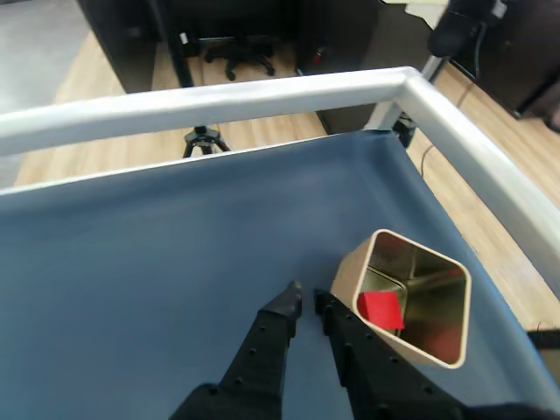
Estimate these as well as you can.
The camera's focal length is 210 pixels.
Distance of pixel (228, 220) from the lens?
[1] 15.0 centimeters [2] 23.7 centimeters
[2] 23.7 centimeters
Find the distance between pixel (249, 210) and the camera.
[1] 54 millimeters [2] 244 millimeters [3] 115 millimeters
[2] 244 millimeters
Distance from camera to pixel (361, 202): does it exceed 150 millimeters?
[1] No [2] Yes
[2] Yes
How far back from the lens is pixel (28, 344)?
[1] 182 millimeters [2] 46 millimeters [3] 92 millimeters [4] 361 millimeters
[1] 182 millimeters
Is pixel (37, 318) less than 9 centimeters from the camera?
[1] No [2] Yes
[1] No
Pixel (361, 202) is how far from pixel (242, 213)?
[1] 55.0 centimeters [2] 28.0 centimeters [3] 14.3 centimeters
[3] 14.3 centimeters
